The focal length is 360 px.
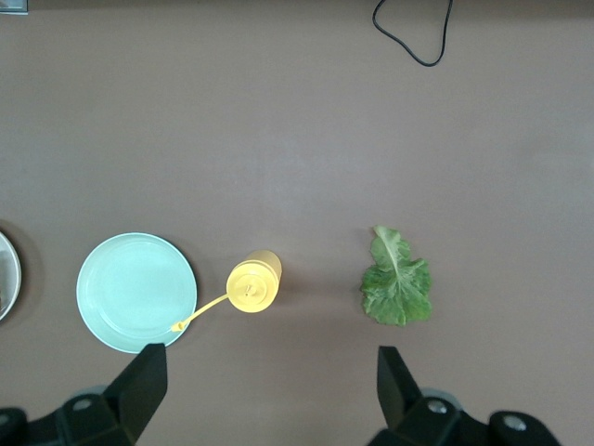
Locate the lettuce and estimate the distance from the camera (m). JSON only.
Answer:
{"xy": [396, 283], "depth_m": 0.584}

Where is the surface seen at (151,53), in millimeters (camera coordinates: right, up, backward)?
(-247, 287, -597)

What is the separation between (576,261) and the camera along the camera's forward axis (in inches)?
23.52

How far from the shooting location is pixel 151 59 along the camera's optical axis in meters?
0.597

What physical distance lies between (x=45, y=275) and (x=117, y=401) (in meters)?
0.627

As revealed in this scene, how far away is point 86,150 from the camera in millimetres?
603

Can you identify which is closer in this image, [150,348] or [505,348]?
[150,348]

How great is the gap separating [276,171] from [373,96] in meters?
0.204

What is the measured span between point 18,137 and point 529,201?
869 millimetres

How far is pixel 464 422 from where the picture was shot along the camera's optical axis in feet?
0.331

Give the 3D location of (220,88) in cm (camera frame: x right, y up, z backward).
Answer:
(-13.2, 22.6, -59.7)

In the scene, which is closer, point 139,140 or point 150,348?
point 150,348

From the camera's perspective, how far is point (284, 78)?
595 millimetres

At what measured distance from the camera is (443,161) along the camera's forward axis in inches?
23.45

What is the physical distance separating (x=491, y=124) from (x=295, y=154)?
12.97 inches

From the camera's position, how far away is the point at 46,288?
61.1 centimetres

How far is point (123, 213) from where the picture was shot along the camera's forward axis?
0.605m
